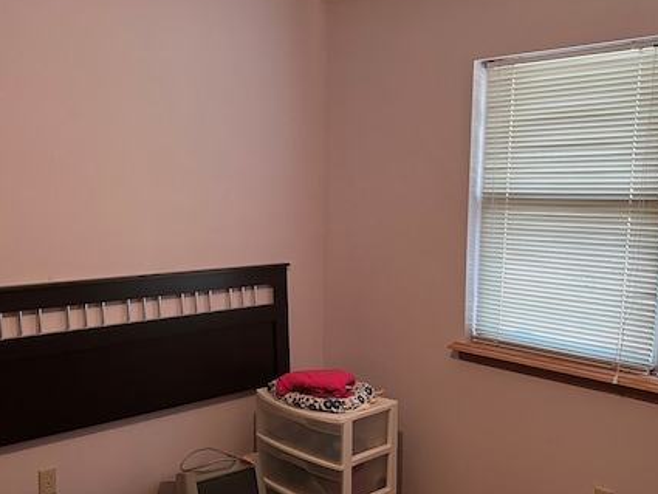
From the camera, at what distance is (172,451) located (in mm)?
3102

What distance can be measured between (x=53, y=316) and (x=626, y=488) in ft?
7.17

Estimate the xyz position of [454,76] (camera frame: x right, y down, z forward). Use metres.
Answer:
(0.52, -0.70, 3.02)

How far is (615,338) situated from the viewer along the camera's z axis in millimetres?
2633

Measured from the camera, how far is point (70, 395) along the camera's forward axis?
2.74 m

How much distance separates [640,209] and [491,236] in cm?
62

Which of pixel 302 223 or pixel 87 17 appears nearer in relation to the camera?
pixel 87 17

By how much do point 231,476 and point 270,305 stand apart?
2.71 ft

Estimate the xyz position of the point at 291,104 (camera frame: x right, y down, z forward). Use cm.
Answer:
(-17, -67, 343)

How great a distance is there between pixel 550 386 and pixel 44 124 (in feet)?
7.00

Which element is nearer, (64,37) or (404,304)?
(64,37)

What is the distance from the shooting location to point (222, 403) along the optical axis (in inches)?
129

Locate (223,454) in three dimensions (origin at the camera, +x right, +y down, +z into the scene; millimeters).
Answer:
(-482, 949, 3276)

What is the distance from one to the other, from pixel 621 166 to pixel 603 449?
1.03 meters

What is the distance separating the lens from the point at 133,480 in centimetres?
299

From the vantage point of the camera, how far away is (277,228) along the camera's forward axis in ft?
11.2

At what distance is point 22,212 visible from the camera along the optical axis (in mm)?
2611

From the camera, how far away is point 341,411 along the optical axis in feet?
9.45

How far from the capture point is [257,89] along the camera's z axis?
328cm

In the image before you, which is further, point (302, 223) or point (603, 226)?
point (302, 223)

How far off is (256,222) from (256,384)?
2.46 ft
